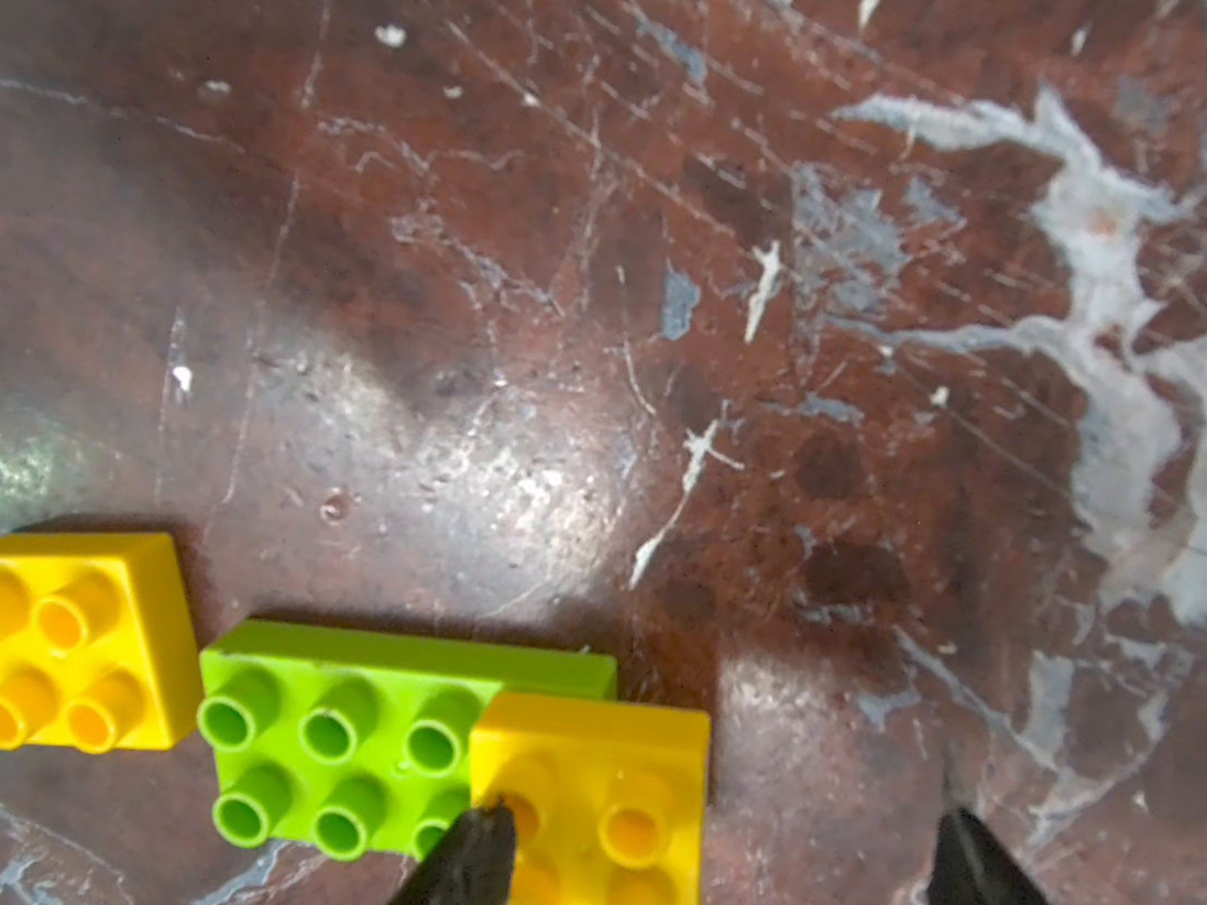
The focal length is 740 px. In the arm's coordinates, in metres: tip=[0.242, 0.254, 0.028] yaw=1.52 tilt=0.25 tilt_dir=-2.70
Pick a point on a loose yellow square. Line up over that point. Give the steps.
Loose yellow square: at (68, 644)
Going straight down, the gripper lands at: (736, 721)
Error right in the picture ≈ -0.100 m
Error up in the picture ≈ 0.014 m
Picture right, in the arm's axes = (cos(yaw), sin(yaw)) = (cos(1.52), sin(1.52)) = (0.051, 0.999)
Picture up, in the arm's axes = (-sin(yaw), cos(yaw)) = (-0.999, 0.051)
Move = error right × picture right + error up × picture up = -0.100 × (0.051, 0.999) + 0.014 × (-0.999, 0.051) = (-0.019, -0.099) m
Goal = tip + move = (0.242, 0.254) + (-0.019, -0.099) = (0.223, 0.155) m
Length of the move = √((-0.019)² + (-0.099)²) = 0.101 m
Lined up to begin with (within 0.02 m)? 0.101 ≥ 0.02, so no
